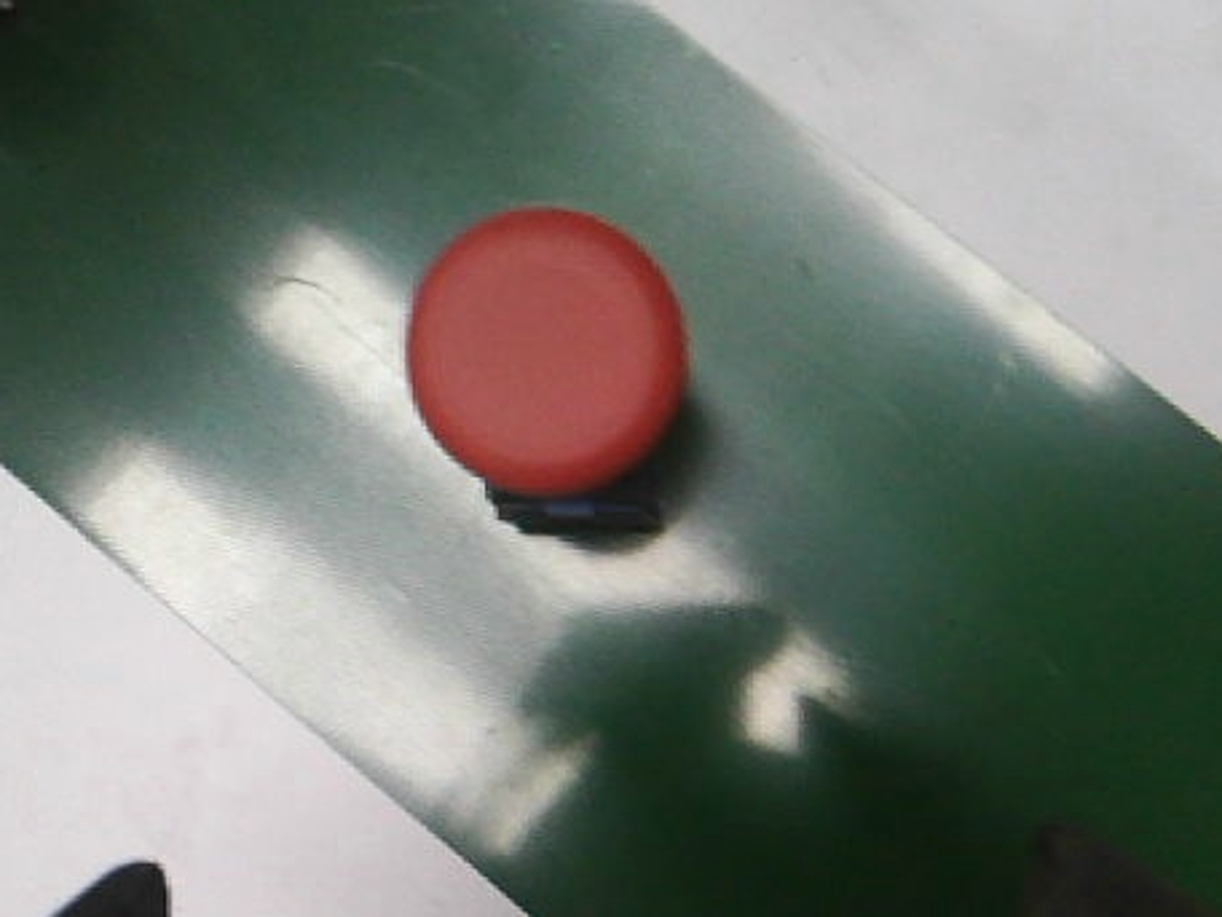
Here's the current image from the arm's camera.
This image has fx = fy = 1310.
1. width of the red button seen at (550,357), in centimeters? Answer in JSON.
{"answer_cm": 3.7}
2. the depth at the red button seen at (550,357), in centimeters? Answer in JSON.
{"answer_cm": 17.3}
